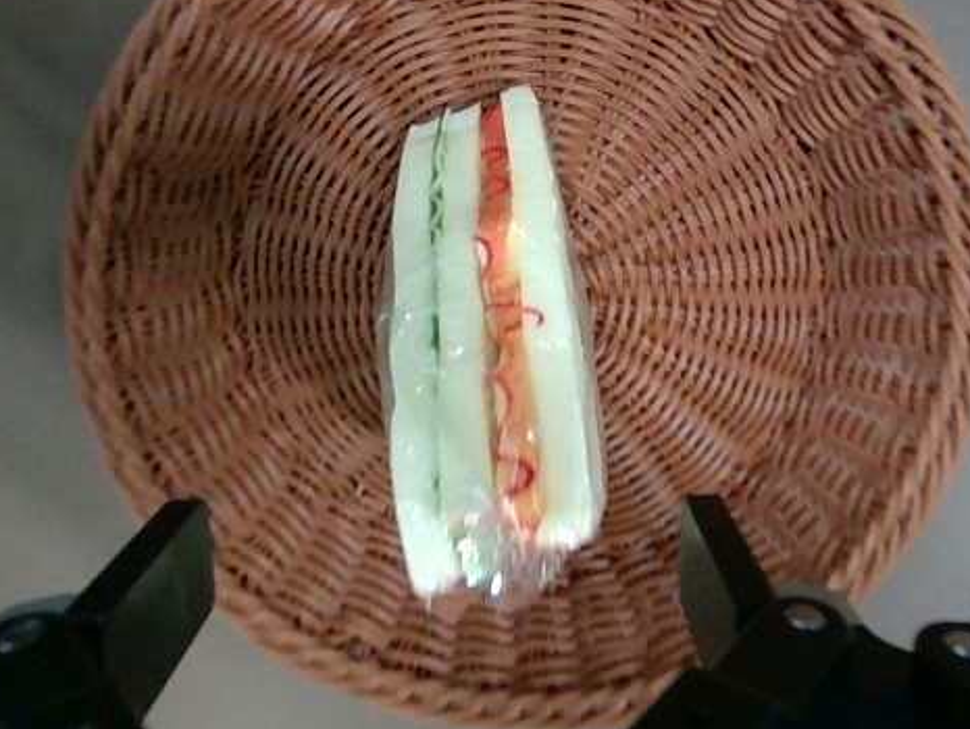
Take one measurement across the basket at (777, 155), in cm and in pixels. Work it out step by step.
Actual span: about 29.3 cm
Edges: (119, 480), (936, 52)
Apparent span = sqrt((936 - 119)^2 + (480 - 52)^2) = 922 px
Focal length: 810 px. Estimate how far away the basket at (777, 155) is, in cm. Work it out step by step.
Distance from the camera = focal length * actual span / apparent span = 810 * 29.3 / 922 = 25.7 cm
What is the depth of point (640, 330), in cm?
29.0
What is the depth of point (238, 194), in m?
0.292
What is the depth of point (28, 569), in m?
0.330
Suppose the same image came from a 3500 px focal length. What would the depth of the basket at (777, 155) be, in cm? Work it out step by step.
Distance from the camera = focal length * actual span / apparent span = 3500 * 29.3 / 922 = 111.2 cm
